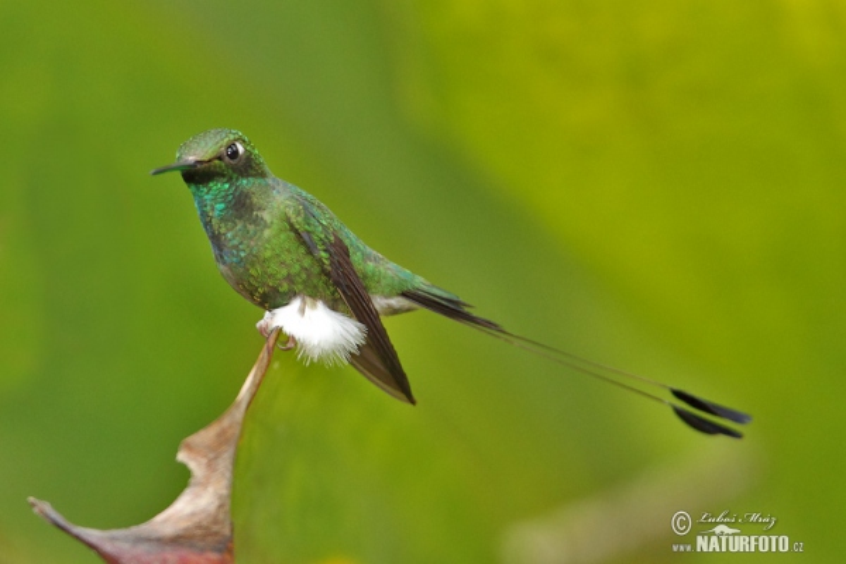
### Say the depth of the hummingbird at pixel (x=346, y=277). Measure in inches. Leave out the unit.
11.9

### Let me know the depth of the spot at (x=351, y=179). Measure in inches. Leave out the unit.
10.7

### How far is the hummingbird at pixel (x=346, y=277) to the spot at (x=592, y=144), in inches? Leave out the unit.
2.8

### How far back from the lens is the spot at (x=592, y=144), in inches? Leave out the unit.
9.7

### Can you tell how far the spot at (x=628, y=97) is from the camera, in inches? Leave out the unit.
9.7

### Length of the straight line joining the spot at (x=628, y=97) and the spot at (x=375, y=463), in inches? Leave out the unit.
2.7

